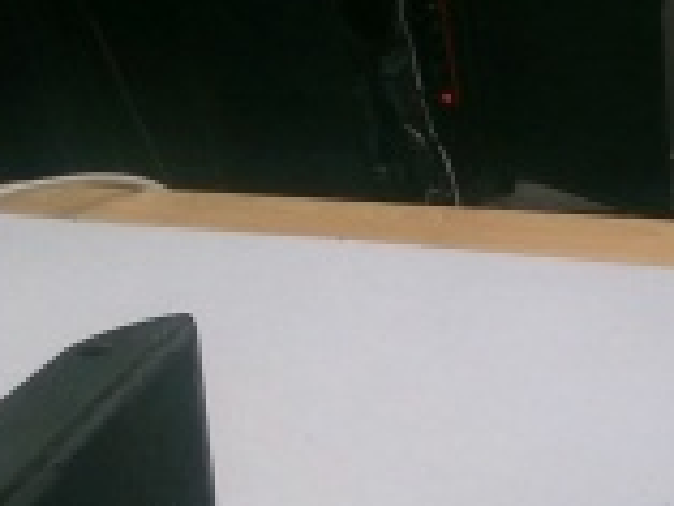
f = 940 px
Operator: Ranking the point at (405, 122) and the point at (500, 400) by distance from the camera, which comes out farther? Return JSON.
Robot: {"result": "point at (405, 122)"}
Operator: How far apart are the point at (83, 430) and the point at (70, 130) in real space, point to point (centimeters)? Return JSON.
Robot: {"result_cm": 163.8}
Operator: What depth does the camera see the point at (70, 130) at (centimeters)? Return JSON.
Robot: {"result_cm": 164.6}
Operator: Along the viewing direction, how far away is the point at (452, 96) (centimeters)? Return JSON.
Robot: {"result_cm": 230.0}
Operator: Depth estimate for the point at (83, 430), please. (Unit: centimeters) Return JSON.
Robot: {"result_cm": 7.3}
Operator: camera to the point at (375, 456) distance pls
(Unit: centimeters) Return JSON.
Robot: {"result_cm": 32.4}
Operator: Depth of the point at (500, 503) from the viewer (centimeters)? Return JSON.
Robot: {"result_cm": 28.7}
